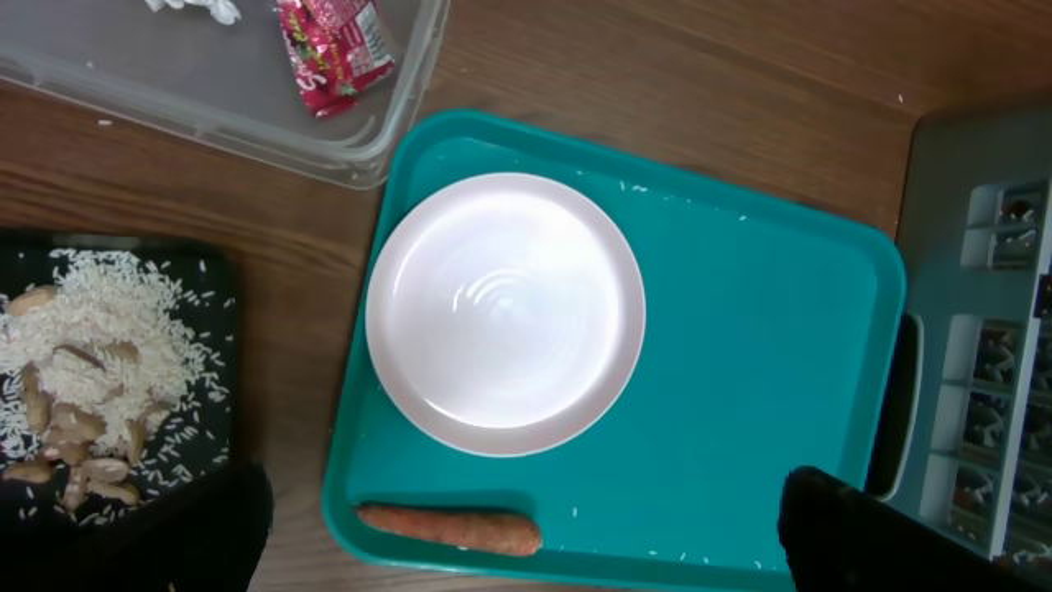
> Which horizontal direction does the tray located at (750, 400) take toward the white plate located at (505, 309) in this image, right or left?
Left
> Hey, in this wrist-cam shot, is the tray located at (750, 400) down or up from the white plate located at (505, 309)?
Down
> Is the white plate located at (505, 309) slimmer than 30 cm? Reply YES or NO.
YES
